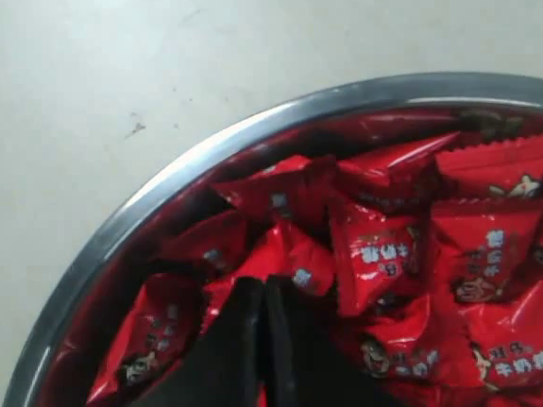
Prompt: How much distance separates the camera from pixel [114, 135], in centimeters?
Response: 16.9 cm

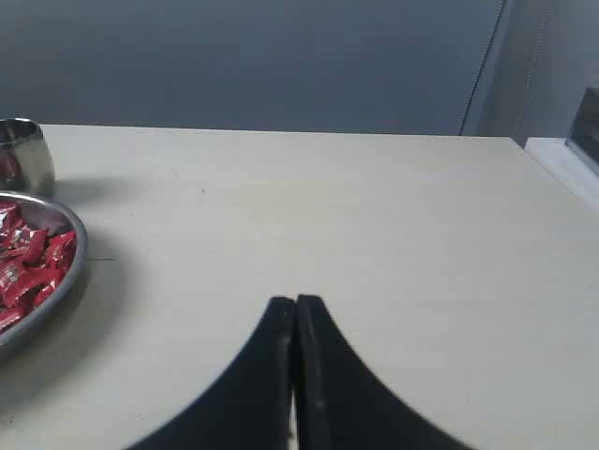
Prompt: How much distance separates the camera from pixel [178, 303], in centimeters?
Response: 37.8 cm

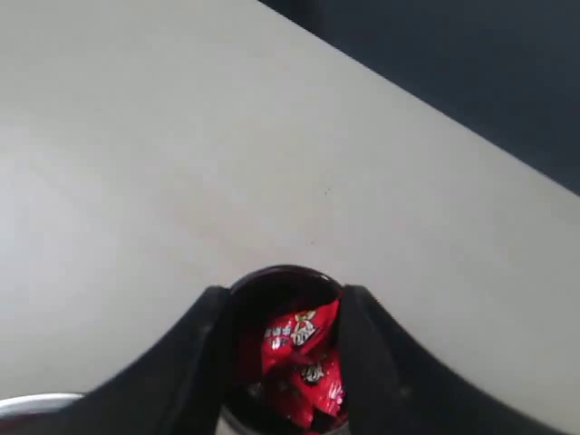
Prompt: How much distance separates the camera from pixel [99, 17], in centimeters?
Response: 33.1 cm

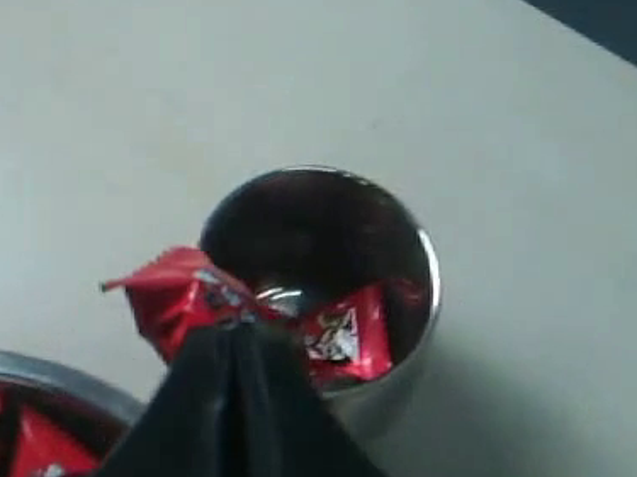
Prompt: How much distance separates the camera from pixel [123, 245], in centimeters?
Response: 30.6 cm

